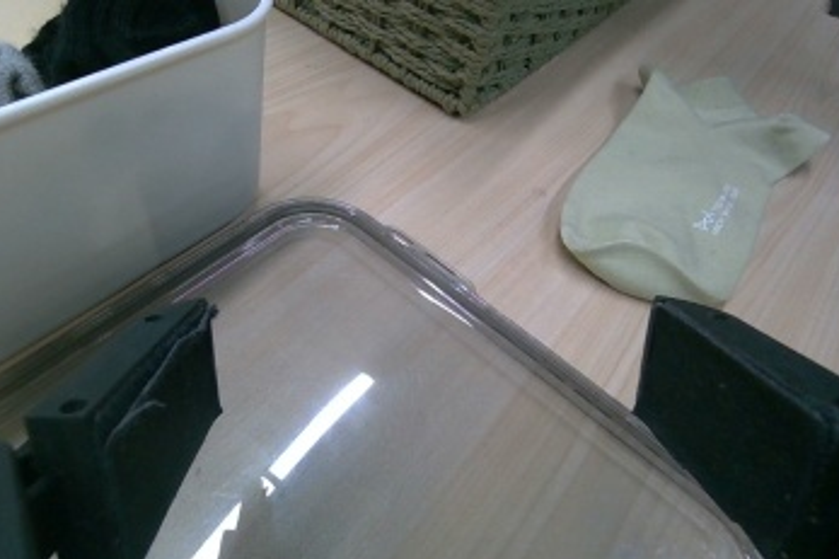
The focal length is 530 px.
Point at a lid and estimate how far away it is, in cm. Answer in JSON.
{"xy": [417, 453], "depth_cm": 15.1}
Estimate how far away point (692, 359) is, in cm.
8.3
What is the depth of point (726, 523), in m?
0.149
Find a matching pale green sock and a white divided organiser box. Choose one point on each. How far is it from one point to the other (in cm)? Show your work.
Matching pale green sock: pixel (663, 209), depth ~ 23.0 cm
White divided organiser box: pixel (44, 199), depth ~ 12.1 cm
Offset in the image plane ~ 20.5 cm
Depth offset = 23.0 - 12.1 = 10.9 cm
Total distance = sqrt(offset in the image plane**2 + depth offset**2) = sqrt(20.5**2 + 10.9**2) = 23.2 cm
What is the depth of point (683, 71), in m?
0.307
